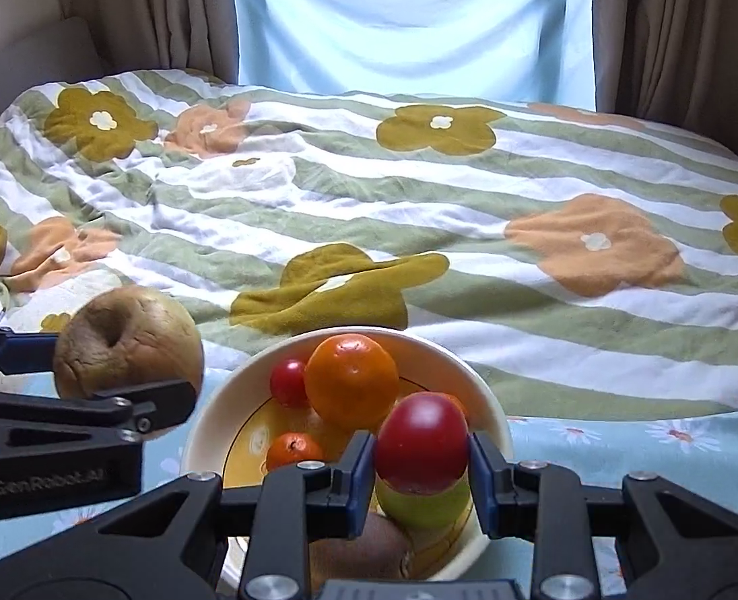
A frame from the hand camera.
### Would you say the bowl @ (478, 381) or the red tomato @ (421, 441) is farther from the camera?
bowl

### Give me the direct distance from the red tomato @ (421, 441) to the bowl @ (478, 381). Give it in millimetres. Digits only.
185

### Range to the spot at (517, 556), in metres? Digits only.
0.253

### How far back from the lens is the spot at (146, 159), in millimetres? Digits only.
1086

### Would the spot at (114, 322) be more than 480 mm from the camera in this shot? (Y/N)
N

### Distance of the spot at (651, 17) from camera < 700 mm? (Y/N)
N

